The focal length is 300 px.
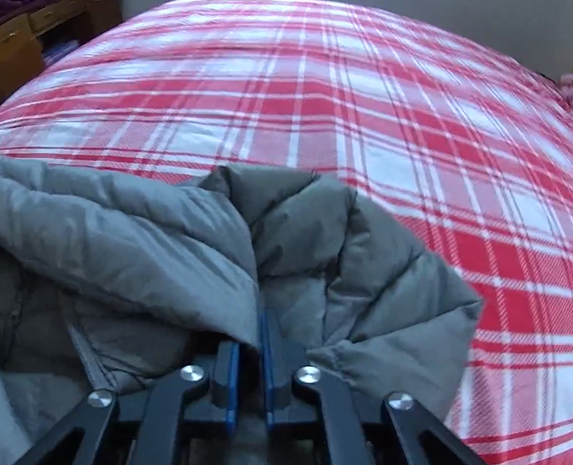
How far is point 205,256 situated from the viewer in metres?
0.113

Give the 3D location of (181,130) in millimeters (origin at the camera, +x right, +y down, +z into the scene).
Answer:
(-89, -89, 235)

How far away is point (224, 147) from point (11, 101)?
0.461m

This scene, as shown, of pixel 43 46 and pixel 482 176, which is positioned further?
pixel 43 46

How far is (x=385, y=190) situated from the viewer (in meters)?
0.205

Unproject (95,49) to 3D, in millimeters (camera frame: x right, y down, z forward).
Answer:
(-370, -380, 424)

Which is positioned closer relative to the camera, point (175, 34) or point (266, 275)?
point (266, 275)

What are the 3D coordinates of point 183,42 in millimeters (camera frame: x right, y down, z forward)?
(-161, -320, 400)

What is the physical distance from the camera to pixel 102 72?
0.332 meters

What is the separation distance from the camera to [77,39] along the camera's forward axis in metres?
1.269

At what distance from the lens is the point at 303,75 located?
0.315m

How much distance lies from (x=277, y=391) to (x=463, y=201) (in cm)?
21.2

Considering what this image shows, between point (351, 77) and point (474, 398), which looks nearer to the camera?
point (474, 398)

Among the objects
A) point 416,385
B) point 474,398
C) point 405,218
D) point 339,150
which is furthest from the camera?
point 339,150

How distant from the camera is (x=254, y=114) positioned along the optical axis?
0.830ft

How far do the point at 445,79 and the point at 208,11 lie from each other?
22.61 inches

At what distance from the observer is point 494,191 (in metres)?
0.223

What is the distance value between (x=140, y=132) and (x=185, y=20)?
0.494 meters

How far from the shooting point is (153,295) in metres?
0.096

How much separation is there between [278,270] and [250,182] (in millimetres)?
50

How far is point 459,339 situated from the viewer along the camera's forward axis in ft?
0.337

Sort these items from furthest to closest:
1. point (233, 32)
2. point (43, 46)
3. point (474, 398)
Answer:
point (43, 46) > point (233, 32) > point (474, 398)

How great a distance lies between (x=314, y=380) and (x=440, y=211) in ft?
0.568
